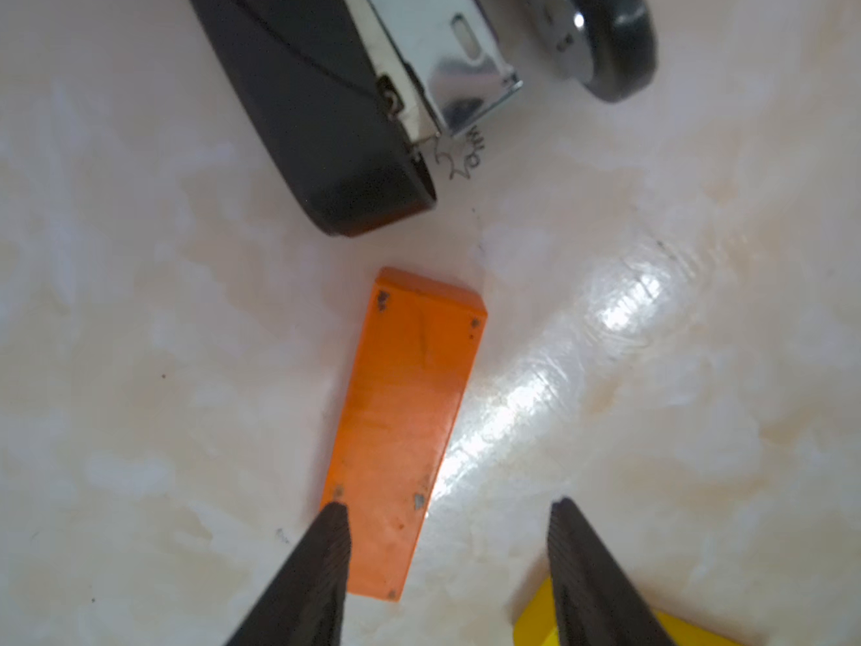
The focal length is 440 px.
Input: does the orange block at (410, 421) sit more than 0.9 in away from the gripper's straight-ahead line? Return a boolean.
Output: false
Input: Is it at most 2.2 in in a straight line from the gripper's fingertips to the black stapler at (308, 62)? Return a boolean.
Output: false
